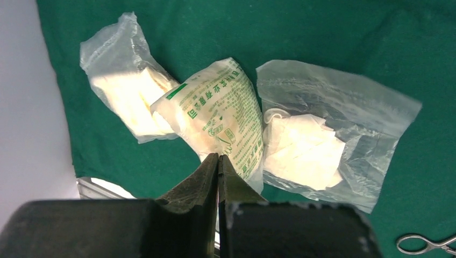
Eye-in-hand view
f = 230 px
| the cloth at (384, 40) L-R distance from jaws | Right: 4.1 in |
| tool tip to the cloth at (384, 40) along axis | 2.2 in |
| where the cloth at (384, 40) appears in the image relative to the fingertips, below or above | Above |
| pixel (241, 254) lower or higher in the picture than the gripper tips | Lower |
